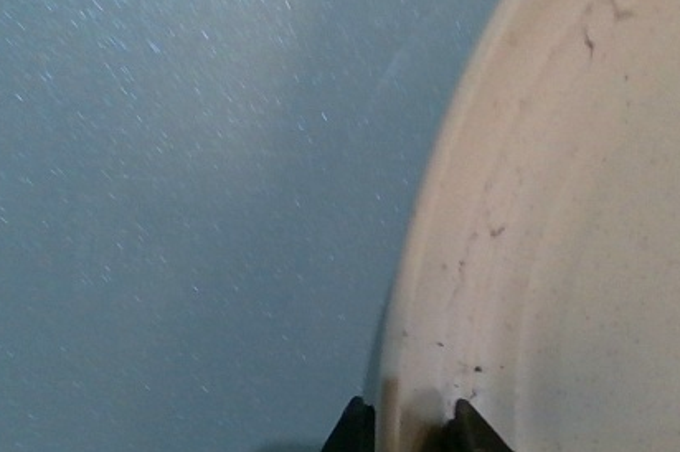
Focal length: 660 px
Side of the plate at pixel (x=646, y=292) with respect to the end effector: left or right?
Right, judging by the image.
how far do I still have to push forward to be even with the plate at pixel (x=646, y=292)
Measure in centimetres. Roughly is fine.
About 2 cm, forward only.
